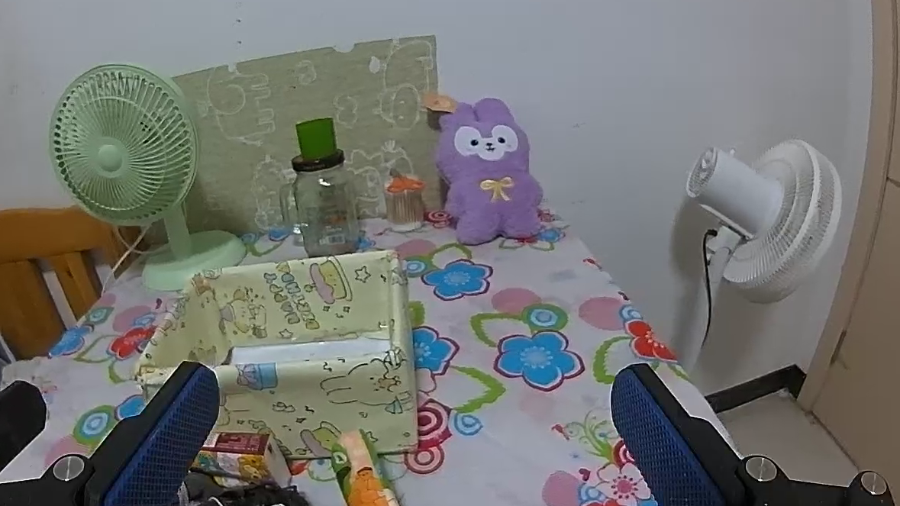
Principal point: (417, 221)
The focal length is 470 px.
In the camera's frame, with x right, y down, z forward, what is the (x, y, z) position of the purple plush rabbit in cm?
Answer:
(9.6, -11.6, 64.0)
